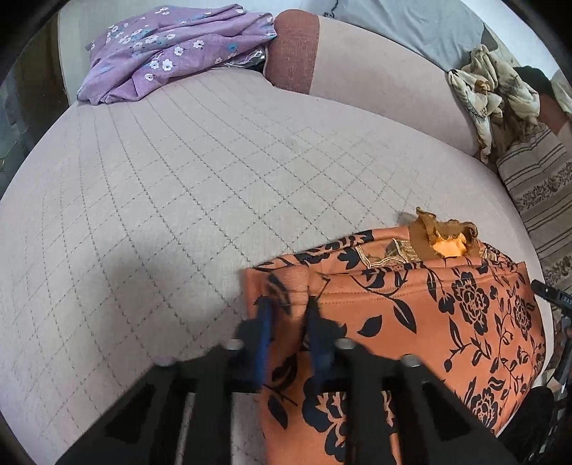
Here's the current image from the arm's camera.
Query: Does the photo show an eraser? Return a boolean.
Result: False
